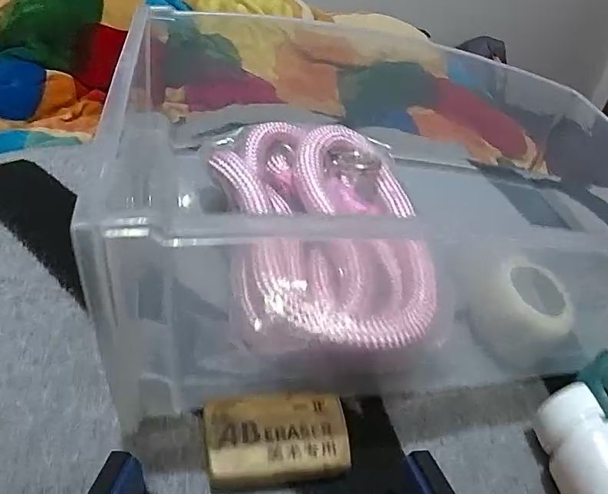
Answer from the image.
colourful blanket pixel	(x=24, y=57)
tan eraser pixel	(x=278, y=447)
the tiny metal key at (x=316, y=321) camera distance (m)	can't see any tiny metal key
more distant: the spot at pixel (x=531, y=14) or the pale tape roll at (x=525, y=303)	spot at pixel (x=531, y=14)
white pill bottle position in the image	(x=589, y=449)
